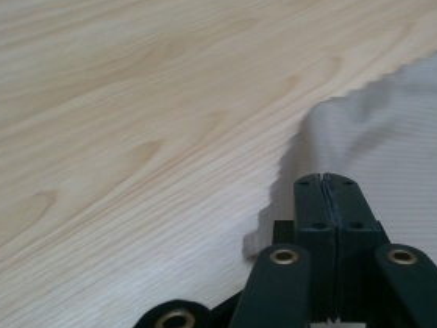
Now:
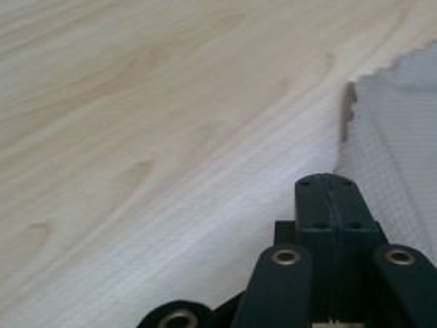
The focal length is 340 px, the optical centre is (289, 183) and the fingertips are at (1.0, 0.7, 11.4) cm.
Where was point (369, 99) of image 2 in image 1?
[372, 101]
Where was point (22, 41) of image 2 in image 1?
[46, 29]
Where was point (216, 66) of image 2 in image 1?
[229, 61]
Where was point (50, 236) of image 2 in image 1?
[55, 204]
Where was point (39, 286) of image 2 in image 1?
[40, 250]
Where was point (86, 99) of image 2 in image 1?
[103, 82]
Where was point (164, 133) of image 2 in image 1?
[175, 117]
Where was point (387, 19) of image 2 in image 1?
[393, 31]
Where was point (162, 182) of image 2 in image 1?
[169, 161]
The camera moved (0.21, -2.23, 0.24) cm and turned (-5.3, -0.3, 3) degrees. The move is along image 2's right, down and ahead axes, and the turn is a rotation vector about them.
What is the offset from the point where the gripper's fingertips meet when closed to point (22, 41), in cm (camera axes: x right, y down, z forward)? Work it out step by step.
In image 1: (46, 29)
Lens distortion: small
With the camera's turn undone = (46, 29) rotated by (5.3, 0.3, -3) degrees = (29, 4)
Shift in y = 4 − 41 = -37 px
Pixels from centre = 4 − 183 = -179 px
Depth = (focal length × move down − pixels from centre × move ahead) / shift = (340 × (-2.23) − (-179) × 0.24) / (-37) = (-758.2 − (-42.96)) / (-37) = -715.24 / (-37) = 19.3 cm
Right of the camera = (x − centre x) × depth / focal length = (22 − 289) × 19.3 / 340 = -15.2 cm
Down from the camera = (y − centre y) × depth / focal length = (41 − 183) × 19.3 / 340 = -8.1 cm
From the fingertips = (right, down, depth) − fingertips = (-15.2, -8.1, 19.3) − (1.0, 0.7, 11.4) = (-16.2, -8.8, 7.9) cm
Between the fingers? no
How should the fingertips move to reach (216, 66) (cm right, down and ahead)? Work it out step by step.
In image 1: (229, 61)
Lens distortion: small
With the camera's turn undone = (229, 61) rotated by (5.3, 0.3, -3) degrees = (221, 28)
Shift in y = 28 − 66 = -38 px
Pixels from centre = 28 − 183 = -155 px
Depth = (focal length × move down − pixels from centre × move ahead) / shift = (340 × (-2.23) − (-155) × 0.24) / (-38) = (-758.2 − (-37.2)) / (-38) = -721 / (-38) = 19.0 cm
Right of the camera = (x − centre x) × depth / focal length = (216 − 289) × 19.0 / 340 = -4.1 cm
Down from the camera = (y − centre y) × depth / focal length = (66 − 183) × 19.0 / 340 = -6.5 cm
From the fingertips = (right, down, depth) − fingertips = (-4.1, -6.5, 19.0) − (1.0, 0.7, 11.4) = (-5.1, -7.2, 7.6) cm
Between the fingers? no
